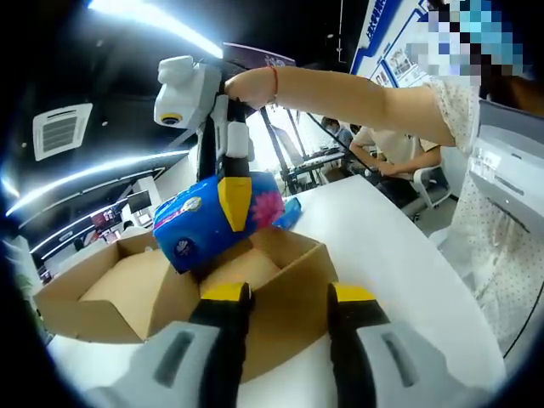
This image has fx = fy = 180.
Note to self: check how much farther the spot at column 228, row 87 is from the camera than the spot at column 159, row 308. Use cm. Tell me briefly.

The spot at column 228, row 87 is 3.8 cm farther back.

Which is at less depth: the spot at column 144, row 122 or the spot at column 183, row 200? Tell me briefly.

The spot at column 183, row 200 is closer to the camera.

Could you check if the spot at column 429, row 271 is closer to the camera than 6.1 cm?

no

Estimate how far the spot at column 144, row 122 lies from the spot at column 325, row 100 in the physical scene. Use cm. Tell me briefly.

It's about 371.7 cm.

Where along the depth axis is the spot at column 325, row 100, counting from the camera (cm)? Tell me briefly.

It's 20.9 cm away.

dist the spot at column 280, row 90 to the spot at column 159, row 308 (cm)? Tell me briefly.

27.7 cm or so.

I want to know how far the spot at column 280, row 90 is from the camera. Use cm. Tell me briefly.

About 19.1 cm from the camera.

